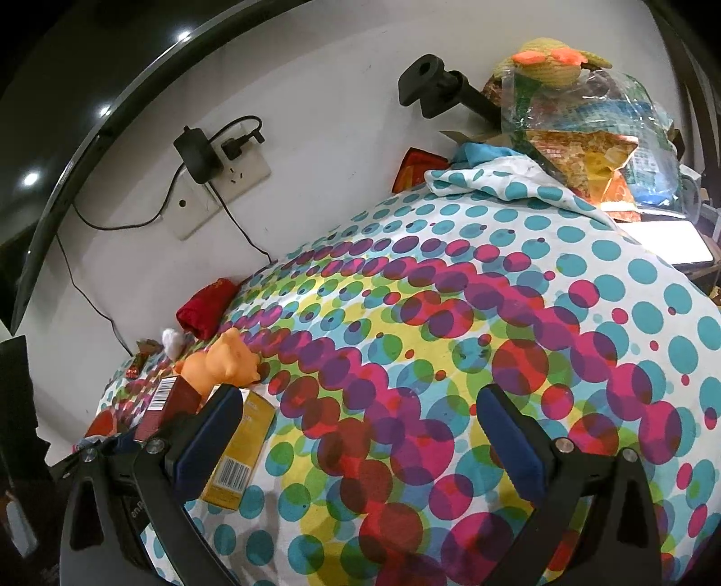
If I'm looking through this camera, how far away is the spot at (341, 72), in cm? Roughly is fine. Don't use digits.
Twenty-six centimetres.

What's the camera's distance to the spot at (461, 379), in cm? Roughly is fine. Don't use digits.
Fourteen centimetres.

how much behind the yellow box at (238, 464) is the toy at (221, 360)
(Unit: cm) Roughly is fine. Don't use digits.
Five centimetres.

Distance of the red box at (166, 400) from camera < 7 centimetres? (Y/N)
N.

